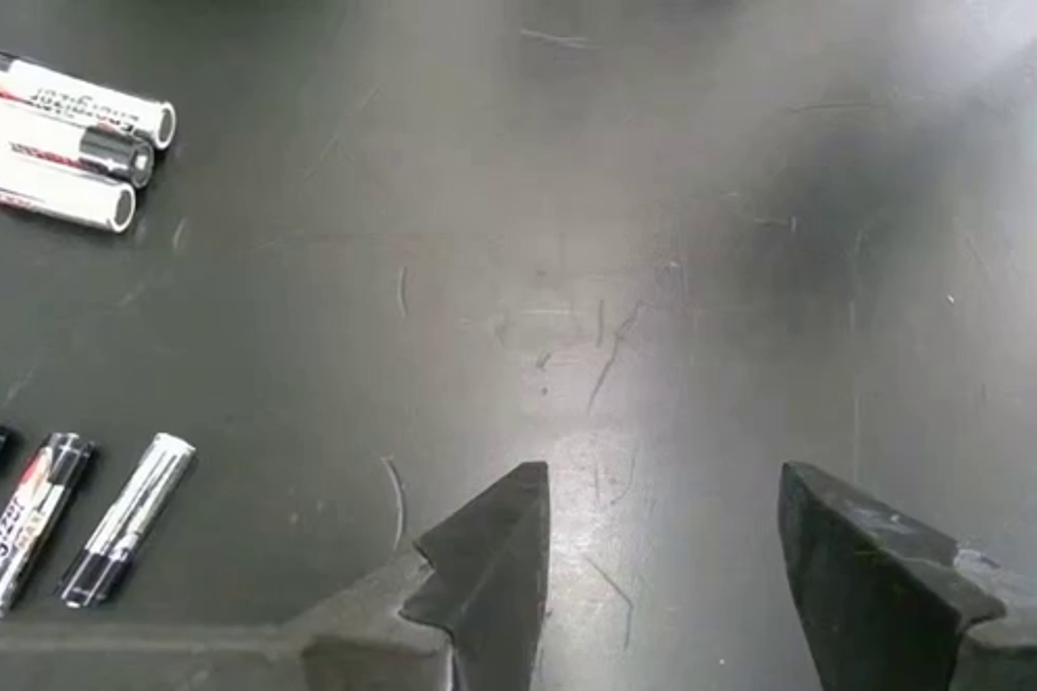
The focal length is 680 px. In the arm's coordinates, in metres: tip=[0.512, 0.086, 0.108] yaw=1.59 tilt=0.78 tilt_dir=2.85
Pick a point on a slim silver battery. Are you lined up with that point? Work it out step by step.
Slim silver battery: at (98, 569)
Spot straight below the gripper: (526, 561)
Offset right in the picture ≈ -0.109 m
Offset up in the picture ≈ -0.007 m
Picture right, in the arm's axes = (cos(yaw), sin(yaw)) = (cos(1.59), sin(1.59)) = (-0.019, 1.000)
Picture up, in the arm's axes = (-sin(yaw), cos(yaw)) = (-1.000, -0.019)
Move = offset right × picture right + offset up × picture up = -0.109 × (-0.019, 1.000) + (-0.007) × (-1.000, -0.019) = (0.009, -0.109) m
Goal = tip + move = (0.512, 0.086) + (0.009, -0.109) = (0.521, -0.023) m
Length of the move = √(0.009² + (-0.109)²) = 0.109 m
Lined up (within 0.02 m)? 0.109 ≥ 0.02, so no
